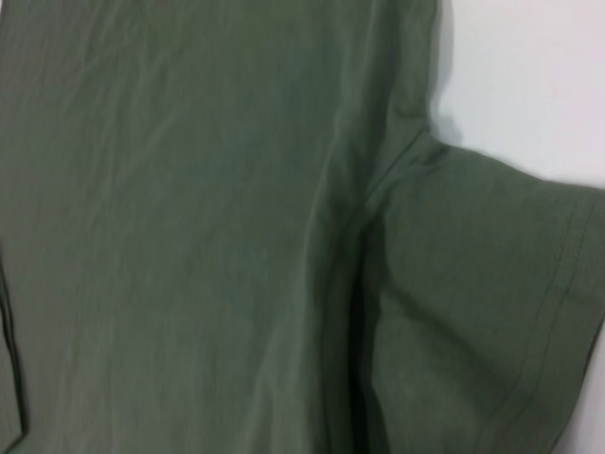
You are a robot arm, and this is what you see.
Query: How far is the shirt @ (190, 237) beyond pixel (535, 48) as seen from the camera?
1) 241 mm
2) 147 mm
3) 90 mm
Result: 3
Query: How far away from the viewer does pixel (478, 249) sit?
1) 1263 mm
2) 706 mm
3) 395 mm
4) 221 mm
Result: 4
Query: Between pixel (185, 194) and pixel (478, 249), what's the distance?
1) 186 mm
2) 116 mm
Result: 1
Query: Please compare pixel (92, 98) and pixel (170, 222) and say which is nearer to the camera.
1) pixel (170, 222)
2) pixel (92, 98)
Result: 1
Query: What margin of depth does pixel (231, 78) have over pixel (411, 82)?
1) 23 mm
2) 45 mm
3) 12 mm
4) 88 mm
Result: 4
